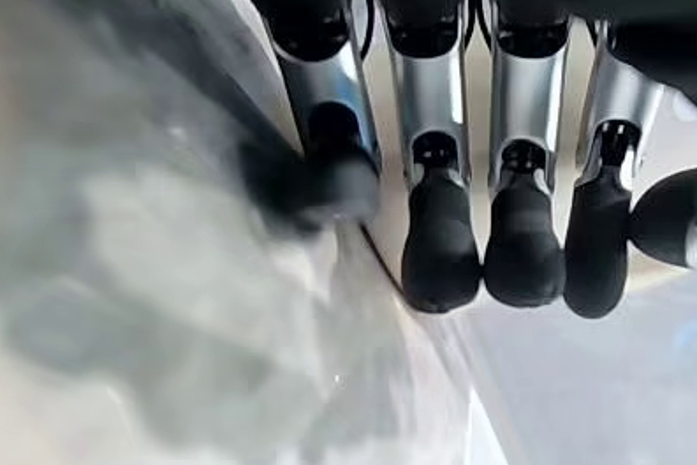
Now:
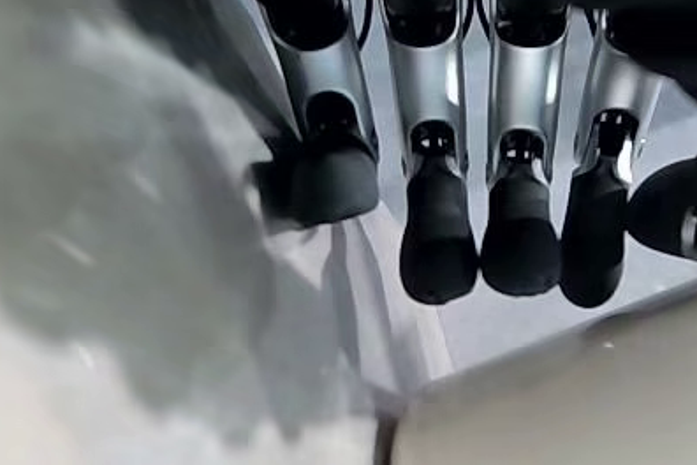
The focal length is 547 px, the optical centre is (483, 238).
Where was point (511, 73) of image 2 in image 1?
moved
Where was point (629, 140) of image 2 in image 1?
on the gripper
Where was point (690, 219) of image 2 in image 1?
on the gripper
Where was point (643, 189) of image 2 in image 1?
on the gripper
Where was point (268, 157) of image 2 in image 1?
on the gripper
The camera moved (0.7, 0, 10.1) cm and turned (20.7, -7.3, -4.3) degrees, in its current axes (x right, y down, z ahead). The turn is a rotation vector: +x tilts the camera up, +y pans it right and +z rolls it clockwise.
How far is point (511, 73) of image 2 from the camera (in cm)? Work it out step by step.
Same point in image 1: it moved, so can't triangulate
Estimated depth ≈ 12.7 cm
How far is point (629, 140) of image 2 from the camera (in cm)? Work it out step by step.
Same point in image 1: it moves with the camera, so can't triangulate
Estimated depth ≈ 13.1 cm
